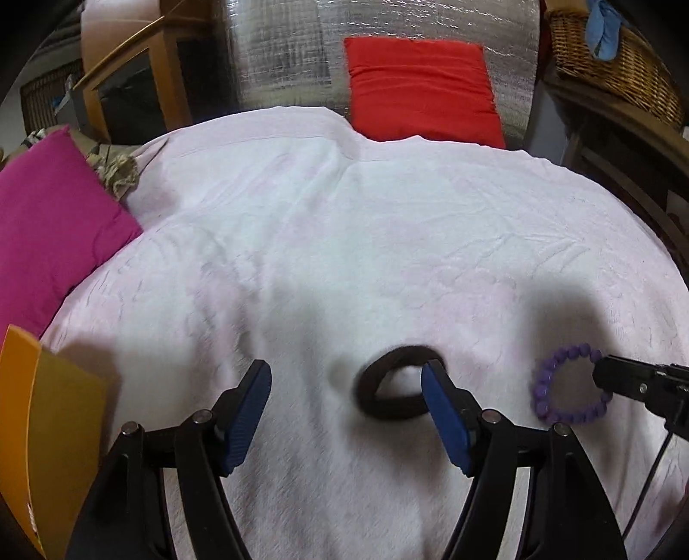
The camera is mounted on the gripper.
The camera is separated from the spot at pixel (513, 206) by 247 mm.
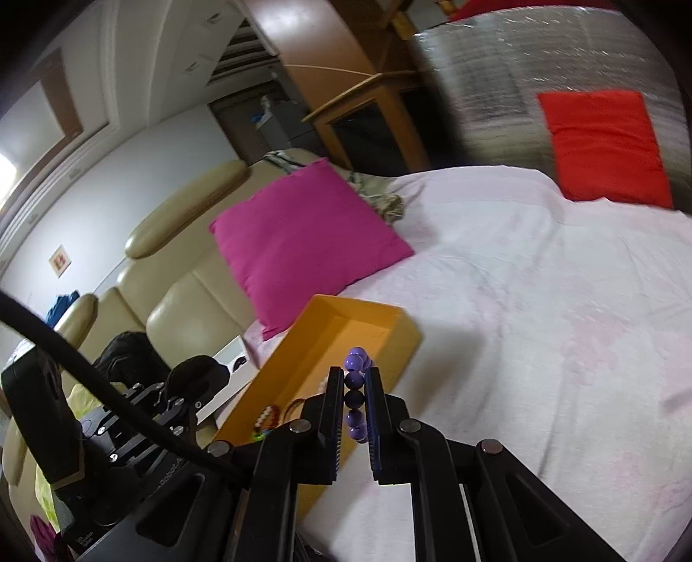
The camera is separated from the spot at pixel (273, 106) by 3288 mm.
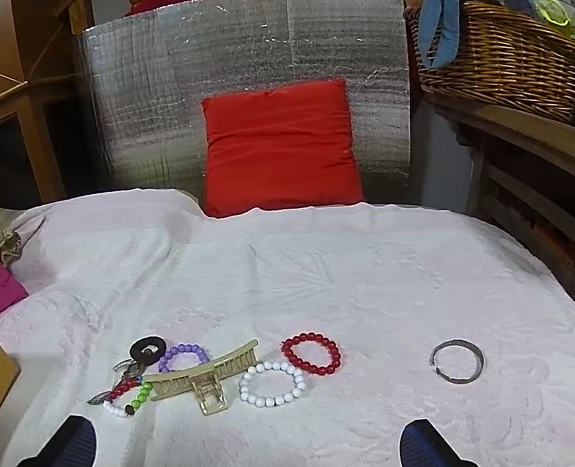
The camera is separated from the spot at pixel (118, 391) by 361 mm.
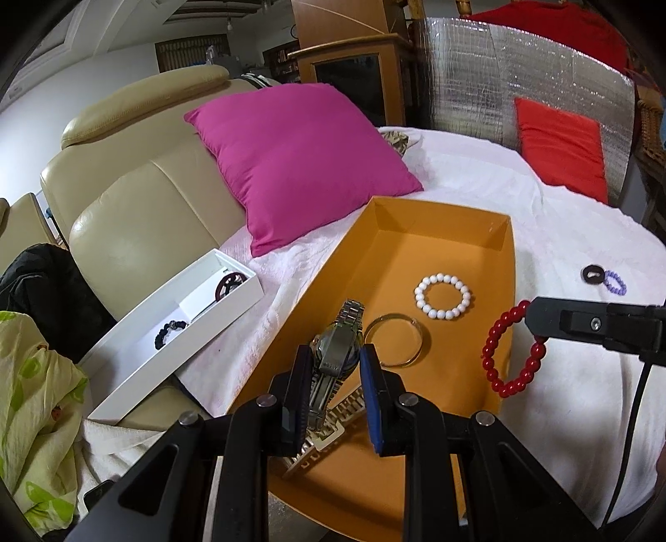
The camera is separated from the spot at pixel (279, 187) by 373 mm.
